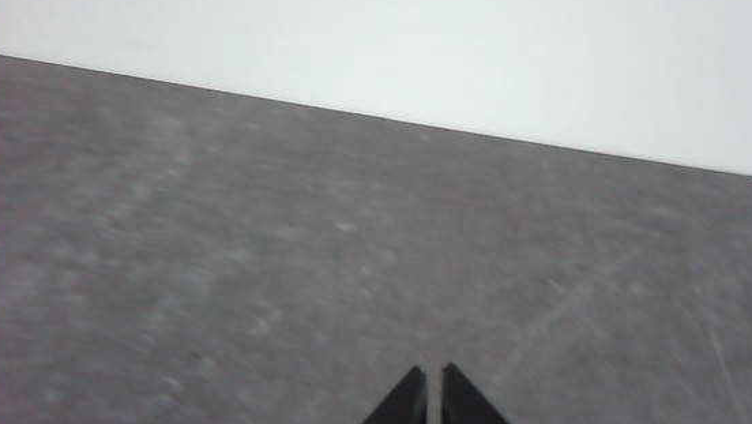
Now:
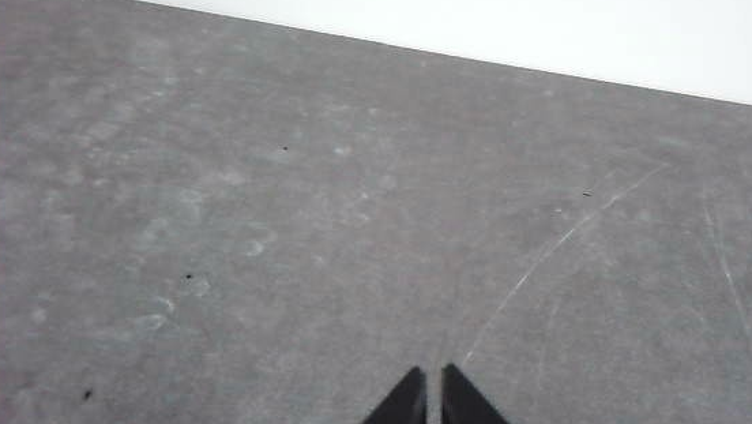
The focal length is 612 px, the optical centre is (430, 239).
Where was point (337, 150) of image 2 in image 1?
[341, 226]
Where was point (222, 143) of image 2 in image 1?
[231, 221]
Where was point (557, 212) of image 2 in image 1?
[552, 285]
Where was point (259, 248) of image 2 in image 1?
[264, 326]
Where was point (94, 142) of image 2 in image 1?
[110, 222]
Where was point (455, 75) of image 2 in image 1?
[455, 149]
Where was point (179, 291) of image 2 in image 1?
[186, 370]
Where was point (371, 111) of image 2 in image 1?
[373, 186]
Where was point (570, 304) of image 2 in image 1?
[562, 380]
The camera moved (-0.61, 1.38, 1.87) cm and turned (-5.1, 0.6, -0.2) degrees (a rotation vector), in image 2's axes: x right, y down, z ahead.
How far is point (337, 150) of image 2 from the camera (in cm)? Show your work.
Same point in image 1: (341, 226)
Lens distortion: small
Without the rotation = (341, 226) rotated by (5.1, -0.6, 0.2) degrees = (334, 171)
Shift in y = 171 − 150 = 21 px
Pixels from centre = 171 − 239 = -68 px
Depth = (focal length × move down − pixels from centre × move ahead) / shift = (612 × 1.38 − (-68) × 1.87) / 21 = (844.56 − (-127.16)) / 21 = 971.72 / 21 = 46.3 cm
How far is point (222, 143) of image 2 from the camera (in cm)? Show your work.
Same point in image 1: (231, 221)
Lens distortion: small
Without the rotation = (231, 221) rotated by (5.1, -0.6, 0.2) degrees = (223, 165)
Shift in y = 165 − 143 = 22 px
Pixels from centre = 165 − 239 = -74 px
Depth = (focal length × move down − pixels from centre × move ahead) / shift = (612 × 1.38 − (-74) × 1.87) / 22 = (844.56 − (-138.38)) / 22 = 982.94 / 22 = 44.7 cm
